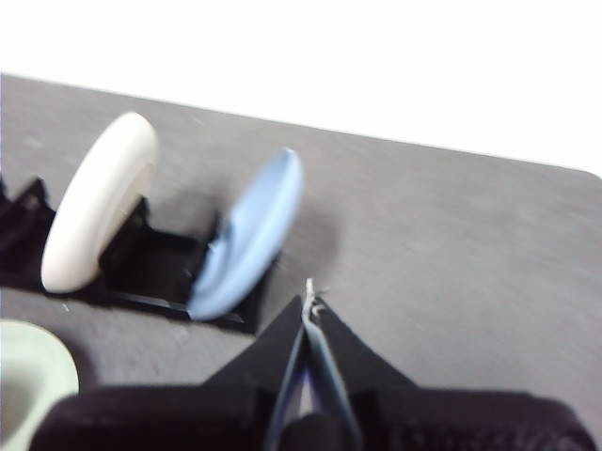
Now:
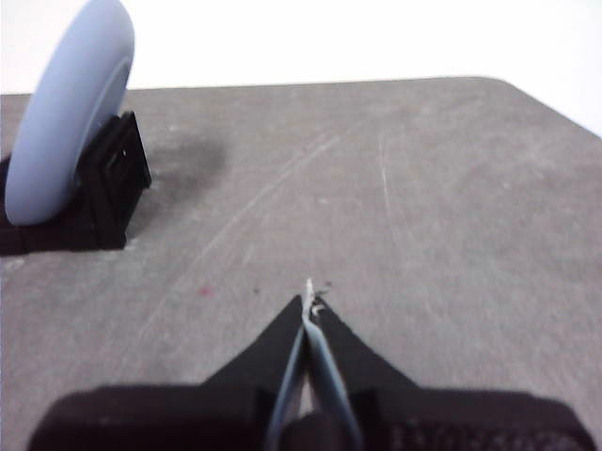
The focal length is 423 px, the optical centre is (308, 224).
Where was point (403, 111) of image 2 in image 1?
[507, 213]
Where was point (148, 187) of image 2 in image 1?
[276, 260]
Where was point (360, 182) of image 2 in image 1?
[449, 304]
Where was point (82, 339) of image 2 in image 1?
hidden
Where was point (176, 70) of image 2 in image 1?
[308, 111]
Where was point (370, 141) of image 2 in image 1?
[467, 249]
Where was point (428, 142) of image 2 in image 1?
[521, 266]
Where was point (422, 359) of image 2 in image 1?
out of view
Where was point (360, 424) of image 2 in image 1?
on the gripper
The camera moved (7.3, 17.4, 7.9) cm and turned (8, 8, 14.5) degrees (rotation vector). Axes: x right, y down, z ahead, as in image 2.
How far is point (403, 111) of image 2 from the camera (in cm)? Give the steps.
Same point in image 1: (507, 213)
Lens distortion: small
Without the rotation = (507, 213) rotated by (-8, -8, -14.5) degrees = (438, 231)
Parallax in y = 231 - 111 = 120 px
Pixels from centre = 231 - 224 = 7 px
Depth = (focal length * move down - pixels from centre * move ahead) / parallax = (423 * 17.4 - 7 * 7.9) / 120 = (7360.2 - 55.3) / 120 = 7304.9 / 120 = 60.9 cm
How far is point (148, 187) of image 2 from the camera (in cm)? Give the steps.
Same point in image 1: (276, 260)
Lens distortion: small
Without the rotation = (276, 260) rotated by (-8, -8, -14.5) degrees = (233, 336)
Parallax in y = 336 - 187 = 149 px
Pixels from centre = 336 - 224 = 112 px
Depth = (focal length * move down - pixels from centre * move ahead) / parallax = (423 * 17.4 - 112 * 7.9) / 149 = (7360.2 - 884.8) / 149 = 6475.4 / 149 = 43.5 cm
